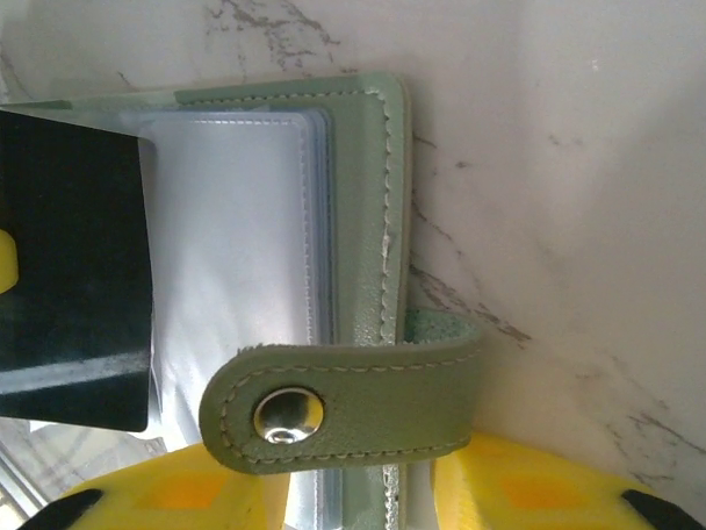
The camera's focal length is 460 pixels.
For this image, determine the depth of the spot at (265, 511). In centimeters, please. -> 7.4 centimeters
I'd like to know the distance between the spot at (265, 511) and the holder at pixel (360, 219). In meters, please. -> 0.052 meters
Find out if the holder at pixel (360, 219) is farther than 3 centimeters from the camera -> yes
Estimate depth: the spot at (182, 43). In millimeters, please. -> 101 millimeters
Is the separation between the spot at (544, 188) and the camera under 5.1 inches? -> yes
